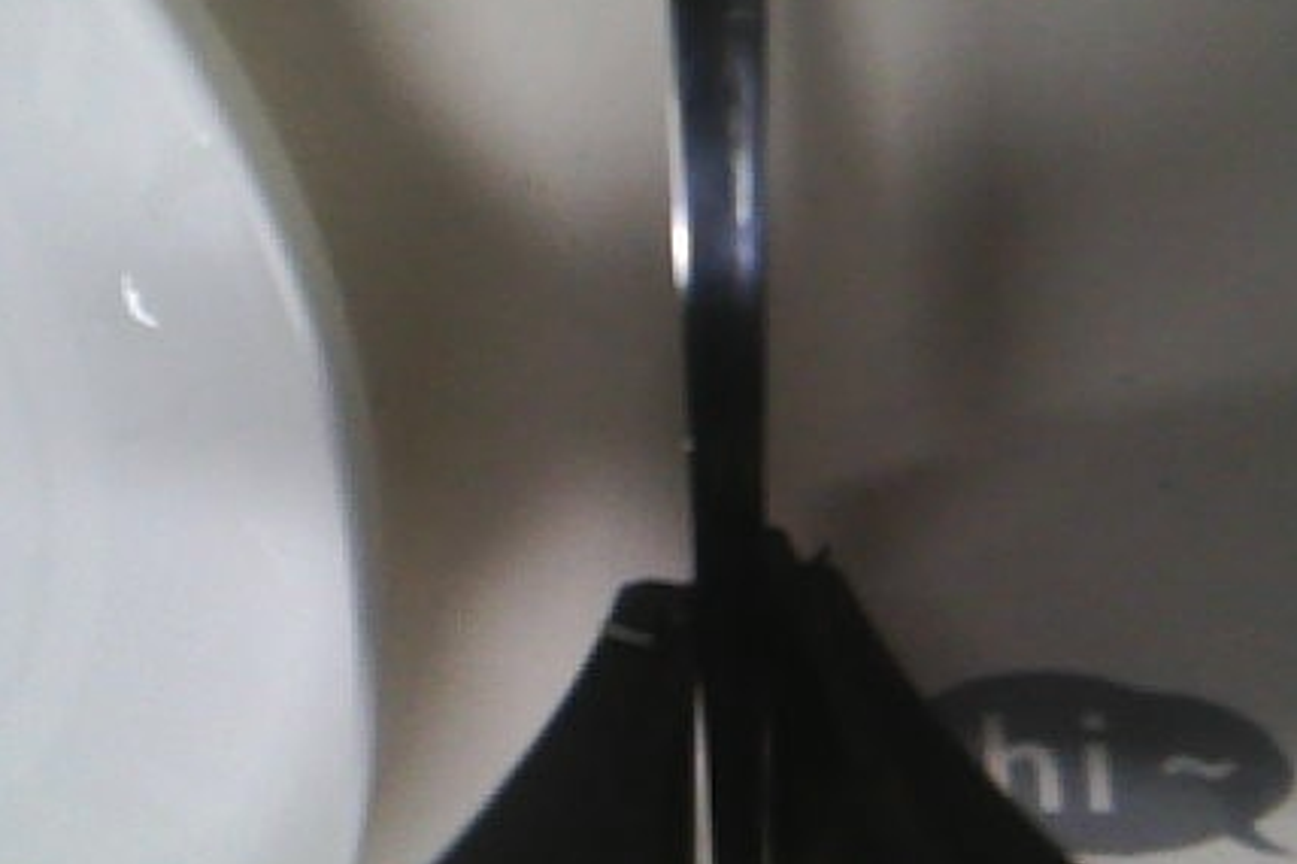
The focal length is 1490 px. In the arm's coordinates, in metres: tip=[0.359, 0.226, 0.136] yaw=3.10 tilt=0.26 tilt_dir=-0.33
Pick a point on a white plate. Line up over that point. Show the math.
White plate: pixel (59, 650)
Spot straight below the gripper: (752, 687)
Error right in the image: about -0.071 m
Error up in the image: about -0.010 m (measured parallel to the ground, though from here the point appears above the landing spot)
Image right, in the arm's axes = (cos(yaw), sin(yaw)) = (cos(3.10), sin(3.10)) = (-0.999, 0.042)
Image up, in the arm's axes = (-sin(yaw), cos(yaw)) = (-0.042, -0.999)
Move = error right * image right + error up * image up = -0.071 * (-0.999, 0.042) + (-0.010) * (-0.042, -0.999) = (0.071, 0.007) m
Goal = tip + move = (0.359, 0.226) + (0.071, 0.007) = (0.430, 0.233) m
Length of the move = sqrt(0.071^2 + 0.007^2) = 0.071 m
Lined up already (within 0.02 m)? 0.071 >= 0.02, so no
